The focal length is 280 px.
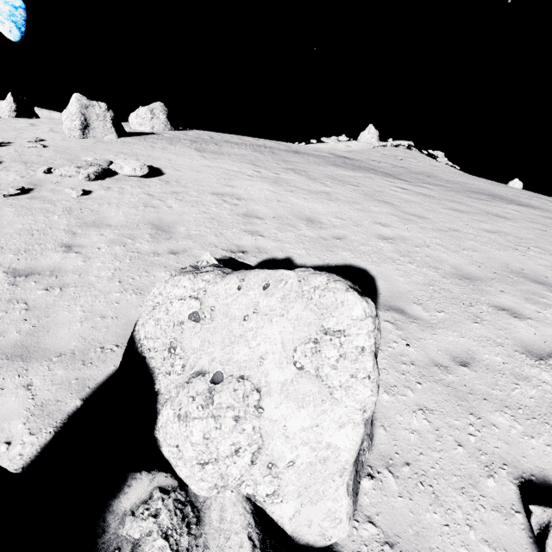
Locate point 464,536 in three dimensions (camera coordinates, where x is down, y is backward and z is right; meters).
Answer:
(2.39, -2.53, 1.73)

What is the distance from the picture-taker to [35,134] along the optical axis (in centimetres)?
1711

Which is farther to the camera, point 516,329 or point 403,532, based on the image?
point 516,329

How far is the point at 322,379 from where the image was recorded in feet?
7.07

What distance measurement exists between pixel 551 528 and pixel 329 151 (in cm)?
2523

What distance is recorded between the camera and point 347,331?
2135 millimetres

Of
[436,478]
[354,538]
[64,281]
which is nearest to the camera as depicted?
[354,538]

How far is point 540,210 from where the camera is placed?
13.7 metres

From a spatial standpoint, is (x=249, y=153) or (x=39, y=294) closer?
(x=39, y=294)

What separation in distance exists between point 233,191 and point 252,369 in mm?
8994

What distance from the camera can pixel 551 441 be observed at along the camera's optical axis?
329cm

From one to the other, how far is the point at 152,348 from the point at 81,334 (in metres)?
2.31

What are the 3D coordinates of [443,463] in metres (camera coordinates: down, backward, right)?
(2.05, -3.02, 1.84)

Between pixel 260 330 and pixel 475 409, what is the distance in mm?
3240

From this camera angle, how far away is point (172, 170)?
12.0 meters

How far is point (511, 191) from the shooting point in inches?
749

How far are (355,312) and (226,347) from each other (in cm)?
111

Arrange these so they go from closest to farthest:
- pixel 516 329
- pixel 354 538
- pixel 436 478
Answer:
pixel 354 538 → pixel 436 478 → pixel 516 329

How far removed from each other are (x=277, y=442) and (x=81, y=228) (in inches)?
289

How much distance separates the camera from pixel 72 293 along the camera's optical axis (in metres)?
4.93

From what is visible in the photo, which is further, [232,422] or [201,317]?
[201,317]

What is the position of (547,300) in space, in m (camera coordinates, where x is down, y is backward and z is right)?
(0.51, -5.73, 5.63)

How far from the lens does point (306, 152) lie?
2055 centimetres
